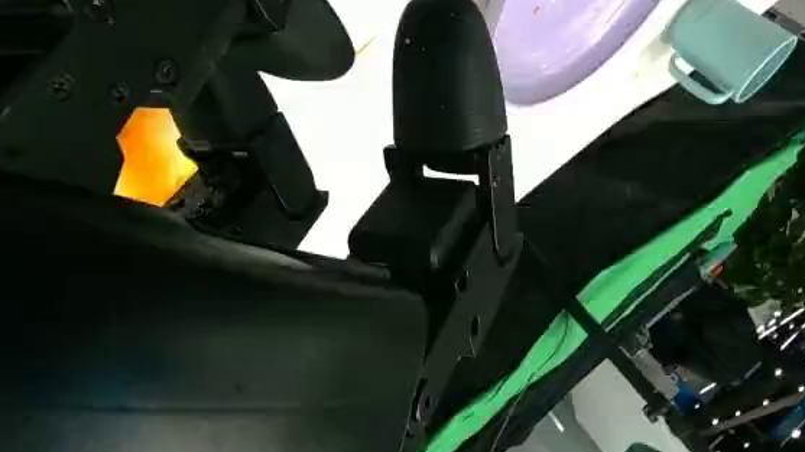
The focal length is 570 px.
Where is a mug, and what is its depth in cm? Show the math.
Pixel: (721, 48)
Endpoints: (669, 21), (769, 79)
Span in pixels = sqrt((769 - 669)^2 + (79 - 21)^2) = 116 px
Actual span ≈ 11.8 cm
Distance from the camera = focal length * actual span / span in pixels = 570 * 11.8 / 116 = 58.0 cm
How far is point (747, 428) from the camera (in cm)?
570.1
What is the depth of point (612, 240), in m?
0.895
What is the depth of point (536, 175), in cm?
58.9
